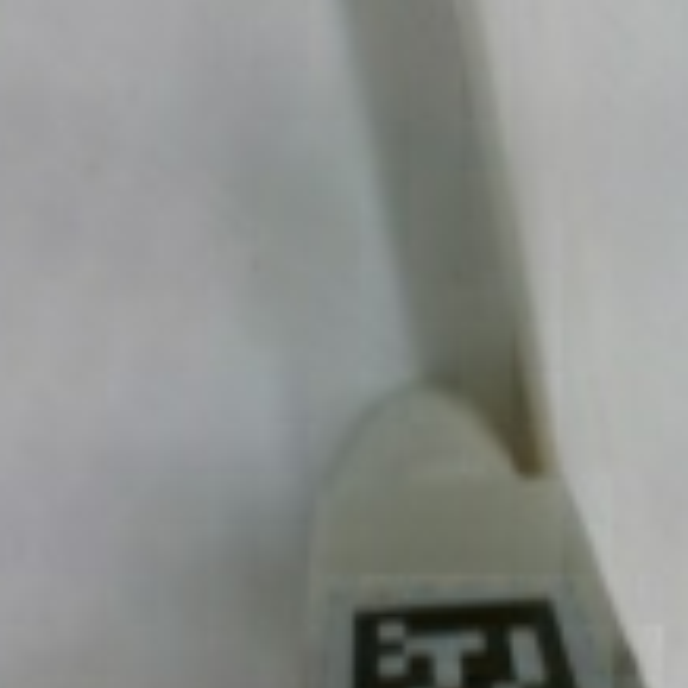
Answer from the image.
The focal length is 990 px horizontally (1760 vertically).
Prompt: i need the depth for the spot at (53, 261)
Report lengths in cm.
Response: 14.7 cm.

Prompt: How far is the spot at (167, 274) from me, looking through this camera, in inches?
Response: 5.8 in.

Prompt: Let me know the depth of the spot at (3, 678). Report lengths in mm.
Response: 153 mm.

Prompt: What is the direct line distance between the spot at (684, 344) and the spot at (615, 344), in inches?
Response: 0.3 in.

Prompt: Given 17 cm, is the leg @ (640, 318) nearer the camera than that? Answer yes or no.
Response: Yes.

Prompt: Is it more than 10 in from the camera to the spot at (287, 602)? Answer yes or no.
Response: No.

